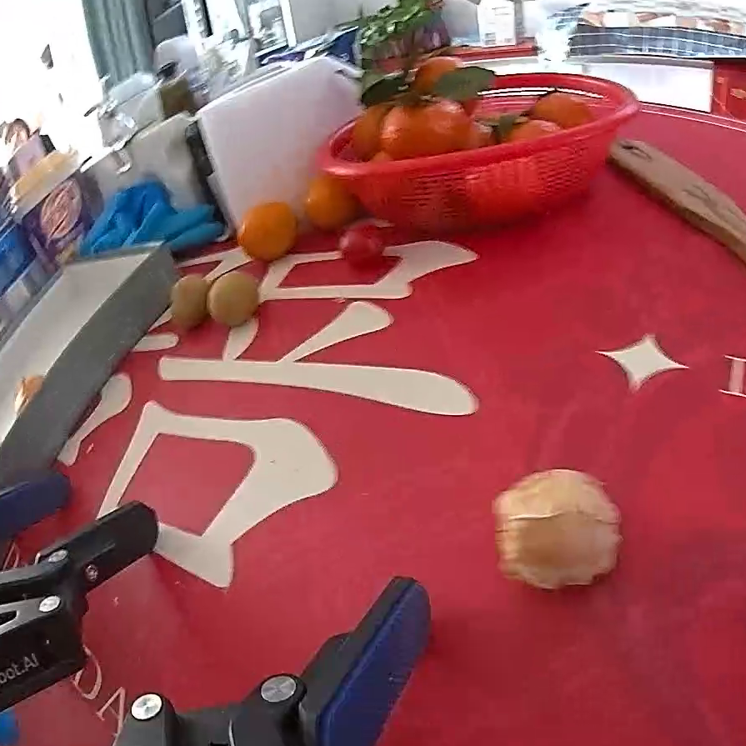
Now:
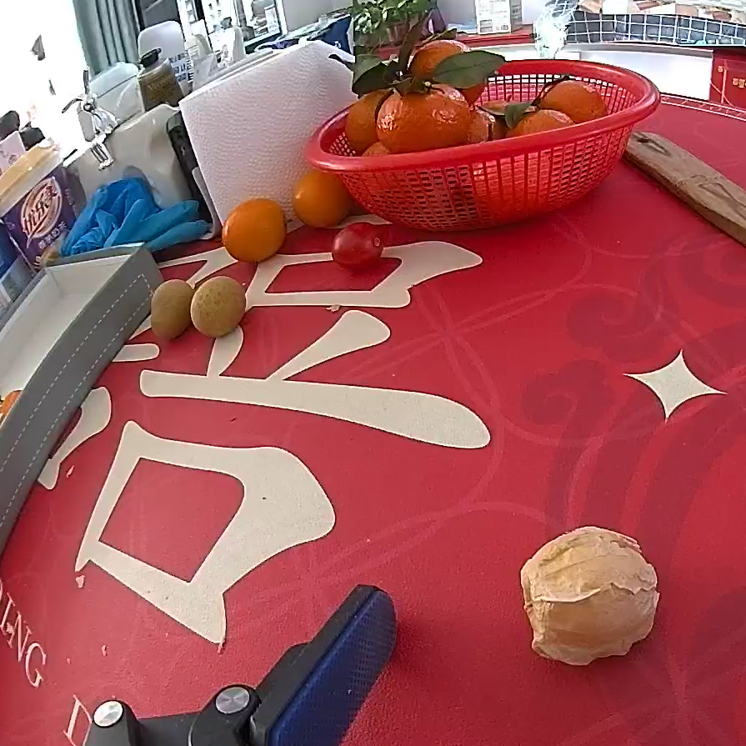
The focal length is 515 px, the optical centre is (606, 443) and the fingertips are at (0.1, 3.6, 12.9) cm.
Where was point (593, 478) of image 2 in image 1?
[567, 438]
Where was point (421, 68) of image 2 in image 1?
[423, 83]
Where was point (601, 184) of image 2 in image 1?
[586, 187]
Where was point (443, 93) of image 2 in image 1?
[442, 106]
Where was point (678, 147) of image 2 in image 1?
[663, 153]
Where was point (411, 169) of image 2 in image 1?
[411, 174]
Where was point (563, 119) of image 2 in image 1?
[550, 128]
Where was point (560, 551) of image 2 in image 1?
[532, 483]
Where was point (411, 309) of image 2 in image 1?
[411, 300]
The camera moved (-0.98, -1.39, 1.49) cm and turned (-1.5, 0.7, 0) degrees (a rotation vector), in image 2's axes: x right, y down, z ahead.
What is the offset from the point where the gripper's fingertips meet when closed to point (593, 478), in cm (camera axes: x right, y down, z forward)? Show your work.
Same point in image 1: (567, 438)
Lens distortion: small
With the camera's turn undone = (567, 438) rotated by (1.5, -0.7, 0) degrees = (561, 424)
Shift in y = 424 - 478 = -54 px
Pixels from centre = 424 - 443 = -19 px
Depth = (focal length * move down - pixels from centre * move ahead) / shift = (515 * (-1.39) - (-19) * 1.49) / (-54) = (-715.85 - (-28.31)) / (-54) = -687.54 / (-54) = 12.7 cm
Right of the camera = (x - centre x) * depth / focal length = (593 - 606) * 12.7 / 515 = -0.3 cm
Down from the camera = (y - centre y) * depth / focal length = (478 - 443) * 12.7 / 515 = 0.9 cm
Offset = (right, down, depth) - fingertips = (-0.3, 0.9, 12.7) - (0.1, 3.6, 12.9) = (-0.4, -2.7, -0.2) cm
If I closed now, would that point be between the fingertips? no
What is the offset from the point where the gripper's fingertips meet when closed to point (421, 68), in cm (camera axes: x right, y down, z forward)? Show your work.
Same point in image 1: (423, 83)
Lens distortion: too large to triangulate
Estimated depth ~ 17.7 cm
Right of the camera ~ -8.4 cm
Down from the camera ~ -17.0 cm
Offset = (right, down, depth) - fingertips = (-8.4, -17.0, 17.7) - (0.1, 3.6, 12.9) = (-8.5, -20.6, 4.8) cm
If I closed now, would that point be between the fingertips? no
